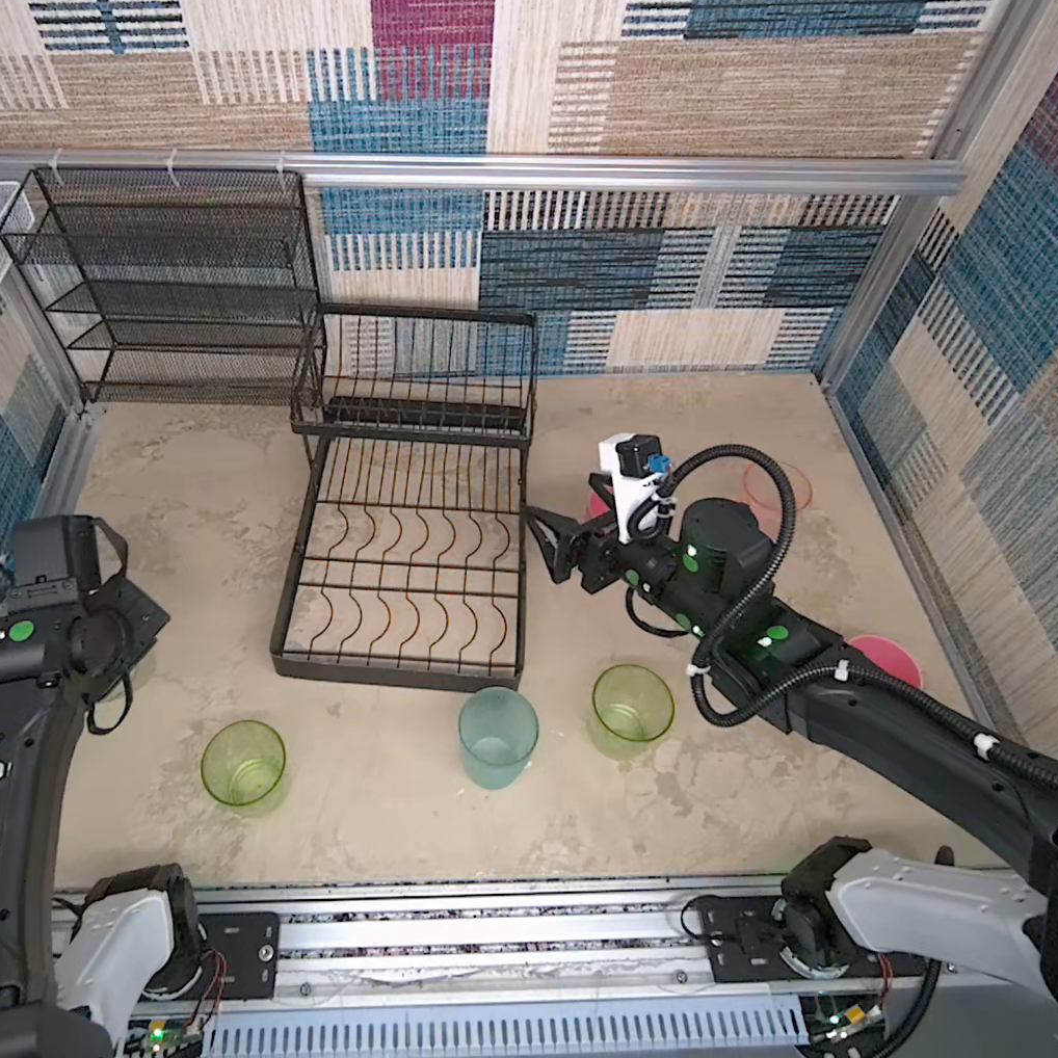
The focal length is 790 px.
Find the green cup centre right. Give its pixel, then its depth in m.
(633, 705), 0.897 m
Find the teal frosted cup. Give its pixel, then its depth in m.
(500, 733), 0.862 m
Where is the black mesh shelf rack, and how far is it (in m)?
(165, 284), 1.128 m
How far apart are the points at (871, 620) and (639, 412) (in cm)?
42.2
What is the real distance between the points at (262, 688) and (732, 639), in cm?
54.2
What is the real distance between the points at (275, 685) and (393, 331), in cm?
54.1
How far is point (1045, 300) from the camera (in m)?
0.837
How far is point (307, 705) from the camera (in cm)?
90.7
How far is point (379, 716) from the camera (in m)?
0.908
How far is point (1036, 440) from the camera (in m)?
0.862
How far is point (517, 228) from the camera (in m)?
1.078
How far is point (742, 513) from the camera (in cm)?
61.8
